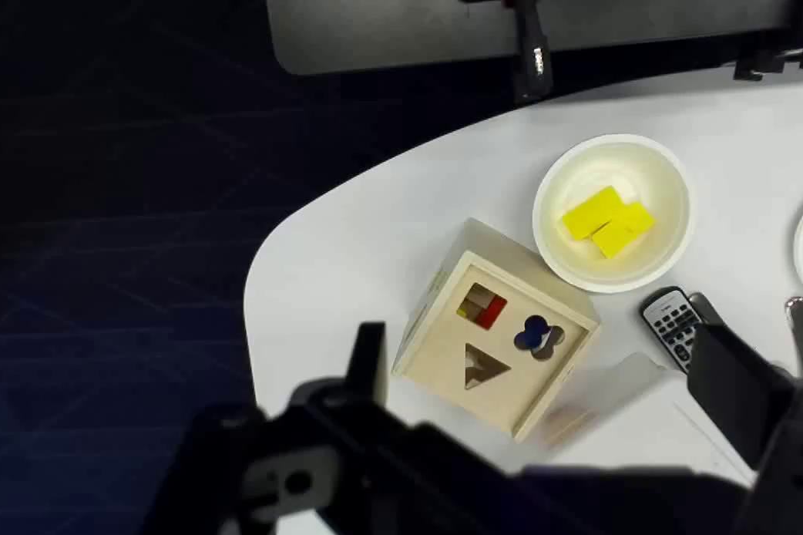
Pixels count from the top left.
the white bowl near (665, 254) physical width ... 14.8 cm
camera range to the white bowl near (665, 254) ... 53.4 cm
